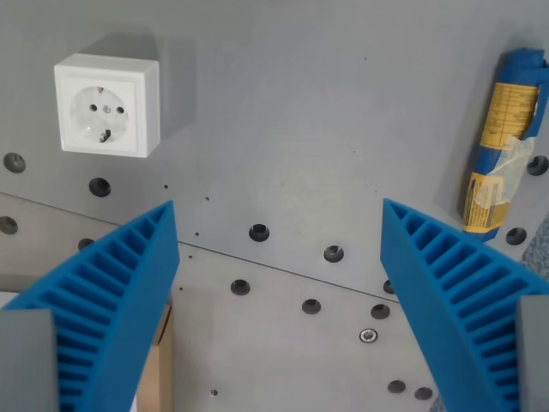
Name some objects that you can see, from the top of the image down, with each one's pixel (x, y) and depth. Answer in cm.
blue plastic bag roll: [521, 91]; 38.3 cm
white power socket: [106, 105]; 37.5 cm
cardboard box: [154, 389]; 46.0 cm

